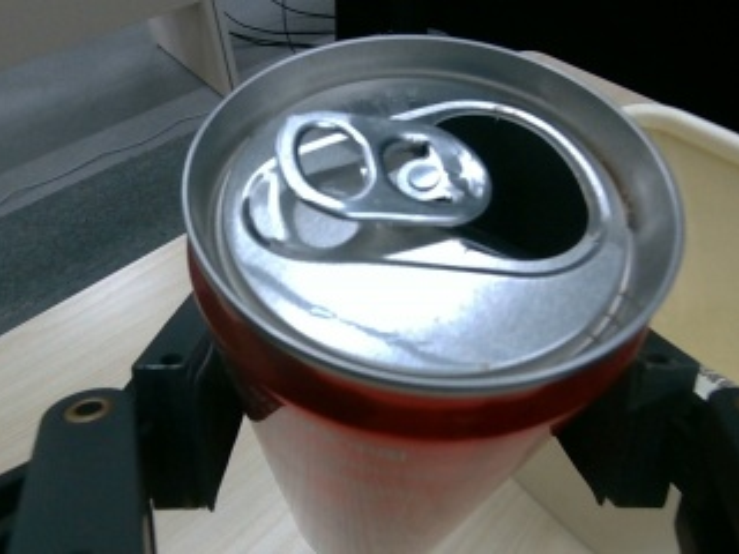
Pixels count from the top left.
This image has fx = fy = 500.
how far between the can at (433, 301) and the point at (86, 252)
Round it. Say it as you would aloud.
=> one hundred forty-one centimetres
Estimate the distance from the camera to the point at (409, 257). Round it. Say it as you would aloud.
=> seven centimetres
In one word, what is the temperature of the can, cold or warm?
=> Unknown
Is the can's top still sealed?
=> No, it's been opened.
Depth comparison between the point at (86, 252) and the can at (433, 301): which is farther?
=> the point at (86, 252)
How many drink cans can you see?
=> There is one drink can.
